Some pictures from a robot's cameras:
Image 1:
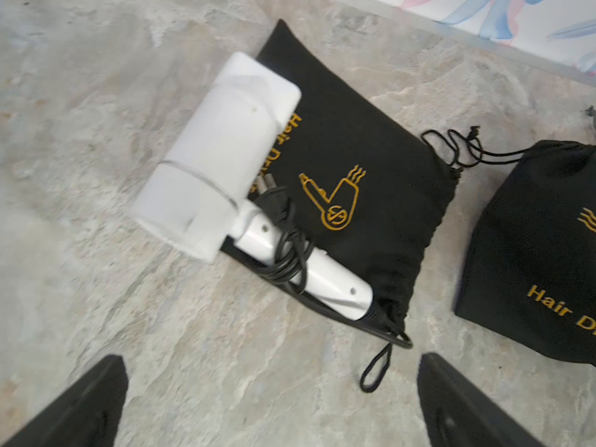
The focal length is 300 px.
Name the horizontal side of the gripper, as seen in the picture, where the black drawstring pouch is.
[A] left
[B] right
[B]
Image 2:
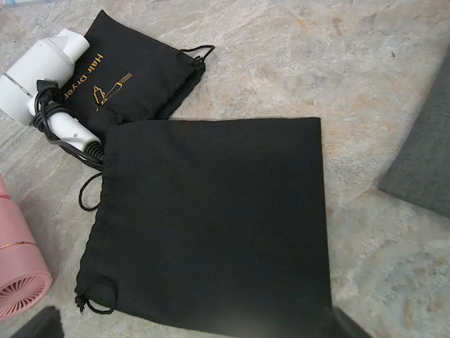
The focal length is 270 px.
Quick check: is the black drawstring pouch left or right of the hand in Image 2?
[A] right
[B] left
[B]
